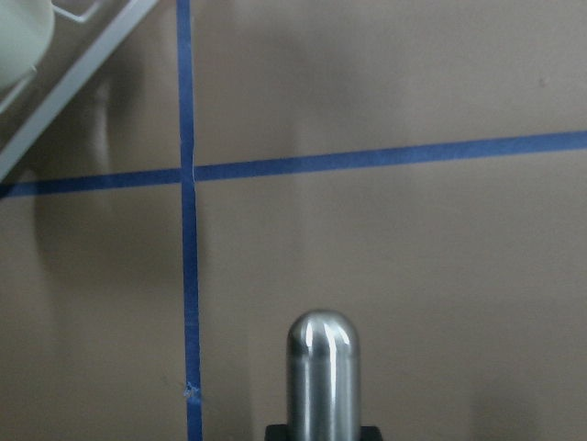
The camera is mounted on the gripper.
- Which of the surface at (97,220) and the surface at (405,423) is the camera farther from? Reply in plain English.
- Comparing the surface at (405,423) and the surface at (97,220), the more distant object is the surface at (97,220).
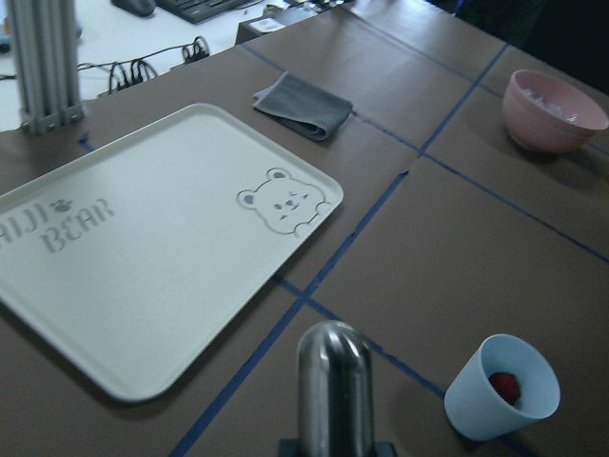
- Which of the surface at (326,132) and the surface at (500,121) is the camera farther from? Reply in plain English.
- Comparing the surface at (500,121) and the surface at (326,132), the more distant object is the surface at (500,121).
